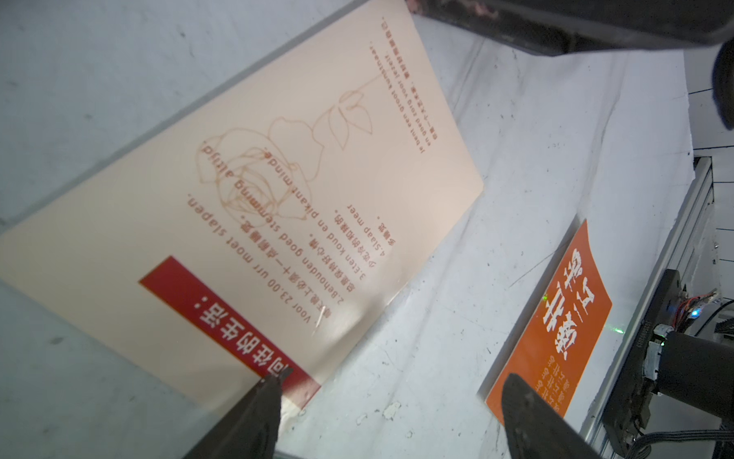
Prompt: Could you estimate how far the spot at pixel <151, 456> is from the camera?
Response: 8.2cm

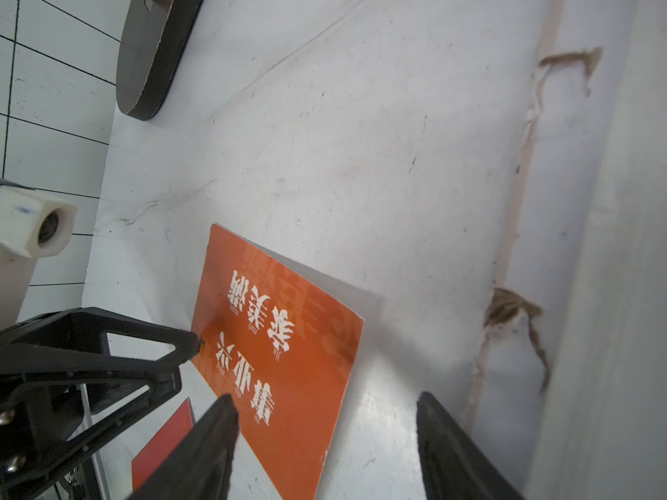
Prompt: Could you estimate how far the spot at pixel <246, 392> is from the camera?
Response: 16.5cm

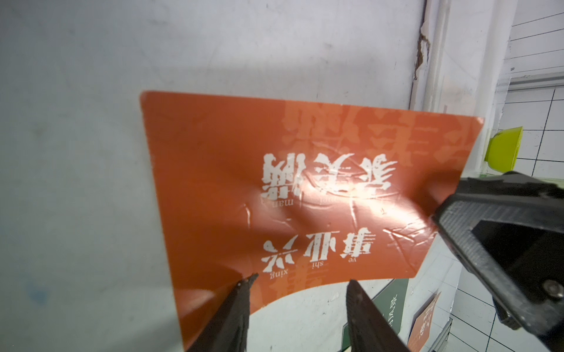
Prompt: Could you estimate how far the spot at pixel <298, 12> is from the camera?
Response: 8.8cm

